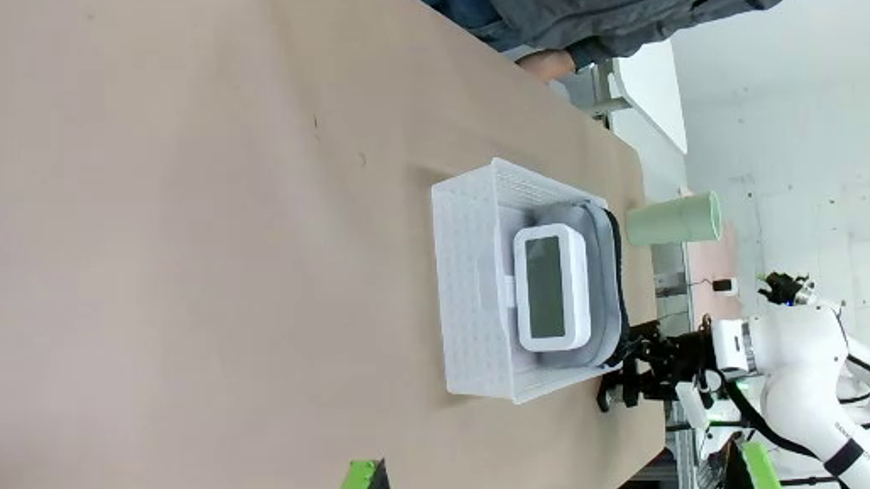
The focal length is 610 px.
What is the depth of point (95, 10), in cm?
27.4
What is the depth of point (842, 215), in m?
2.996
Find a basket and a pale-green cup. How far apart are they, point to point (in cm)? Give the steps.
Basket: at (479, 291), depth ≈ 52.5 cm
Pale-green cup: at (676, 217), depth ≈ 101.6 cm
Gap in the image plane ≈ 33.0 cm
Depth gap = 101.6 − 52.5 = 49.1 cm
Distance = √(gap in the image plane² + depth gap²) = √(33.0² + 49.1²) = 59.2 cm
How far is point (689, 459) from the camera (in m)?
1.941
